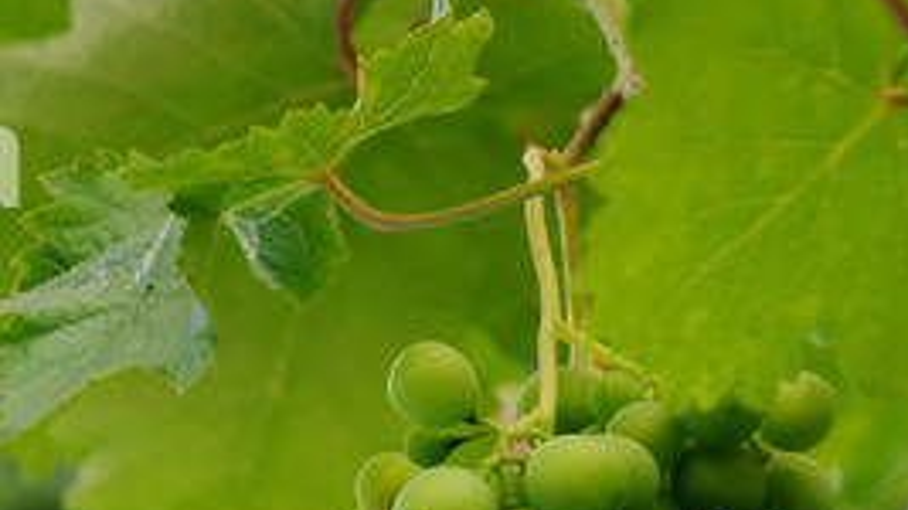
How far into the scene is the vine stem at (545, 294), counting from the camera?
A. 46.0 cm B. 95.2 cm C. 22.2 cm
A.
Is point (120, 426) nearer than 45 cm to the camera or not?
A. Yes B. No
B.
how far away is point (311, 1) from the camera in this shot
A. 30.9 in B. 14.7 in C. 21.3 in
C.
